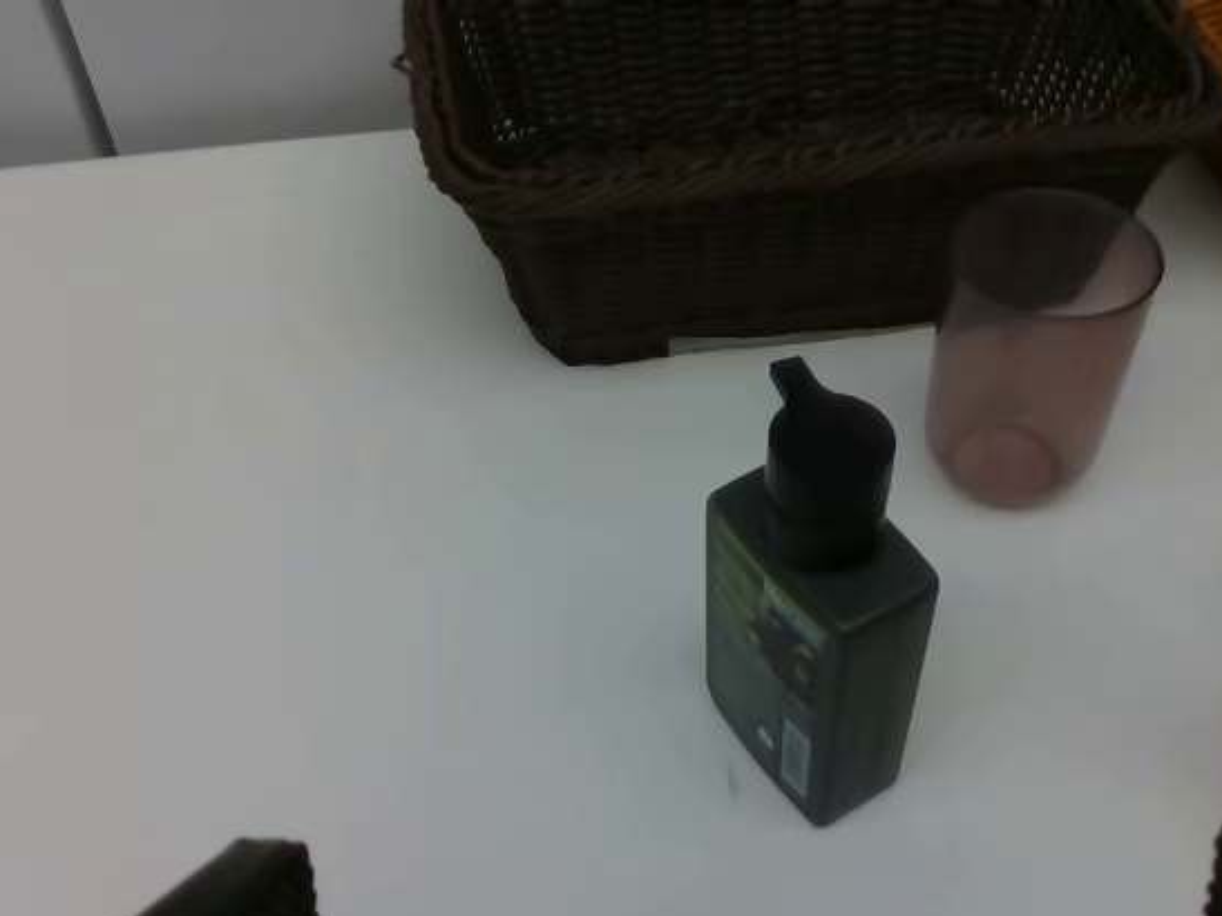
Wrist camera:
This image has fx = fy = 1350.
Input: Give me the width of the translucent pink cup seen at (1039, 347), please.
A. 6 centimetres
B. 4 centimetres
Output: A.
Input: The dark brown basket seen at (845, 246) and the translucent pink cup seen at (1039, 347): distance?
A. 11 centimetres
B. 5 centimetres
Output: A.
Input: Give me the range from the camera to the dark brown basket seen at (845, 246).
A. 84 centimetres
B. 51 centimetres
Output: B.
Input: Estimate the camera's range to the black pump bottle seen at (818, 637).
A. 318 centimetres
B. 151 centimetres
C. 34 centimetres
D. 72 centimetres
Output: C.
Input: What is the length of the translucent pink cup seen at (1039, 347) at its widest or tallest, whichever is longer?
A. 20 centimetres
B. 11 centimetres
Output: B.
